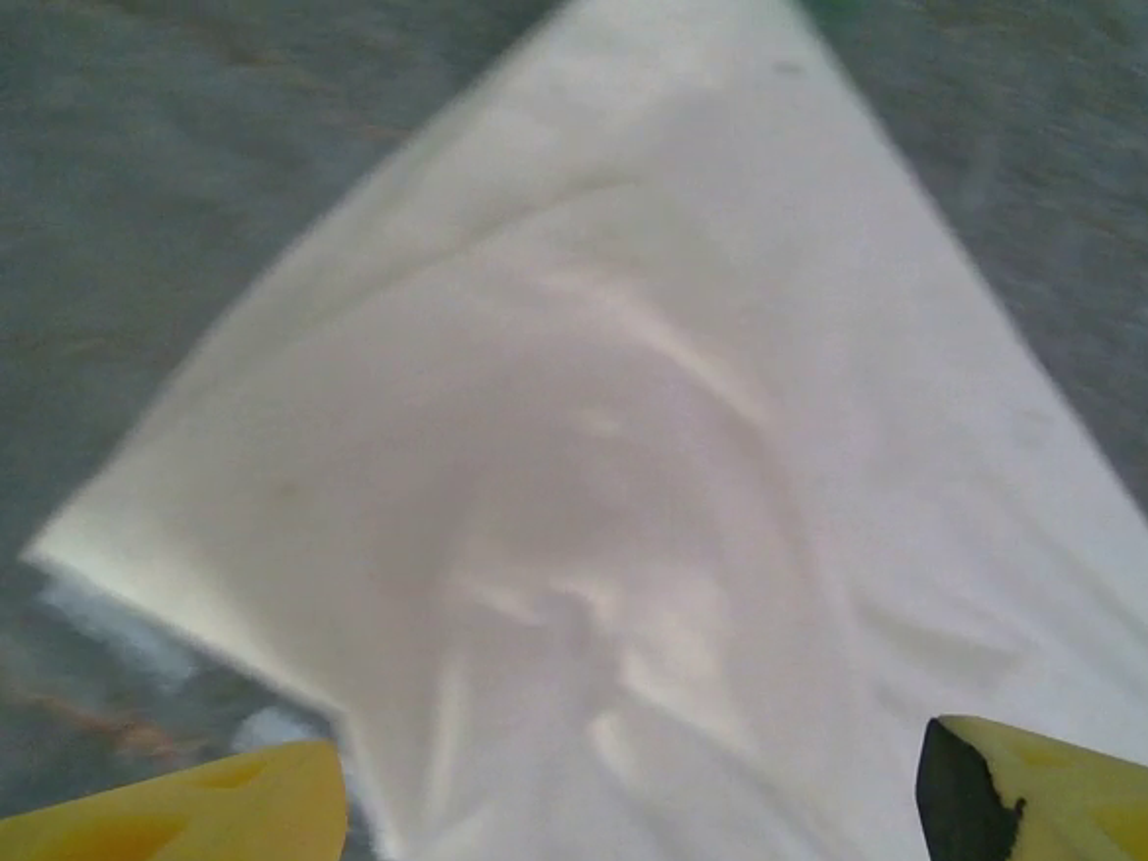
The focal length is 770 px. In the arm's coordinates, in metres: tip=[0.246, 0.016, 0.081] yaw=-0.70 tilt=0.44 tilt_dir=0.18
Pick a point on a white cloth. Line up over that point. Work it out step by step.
White cloth: pixel (630, 465)
Where the gripper would land: (530, 598)
Offset right in the image ≈ 0.022 m
Offset up in the image ≈ 0.028 m
Image right, in the arm's axes = (cos(yaw), sin(yaw)) = (cos(-0.70), sin(-0.70)) = (0.765, -0.644)
Image up, in the arm's axes = (-sin(yaw), cos(yaw)) = (0.644, 0.765)
Move = offset right × image right + offset up × image up = 0.022 × (0.765, -0.644) + 0.028 × (0.644, 0.765) = (0.035, 0.007) m
Target = tip + move = (0.246, 0.016) + (0.035, 0.007) = (0.281, 0.023) m
Distance to move = √(0.035² + 0.007²) = 0.036 m
Lined up before the move (within 0.02 m)? 0.036 ≥ 0.02, so no
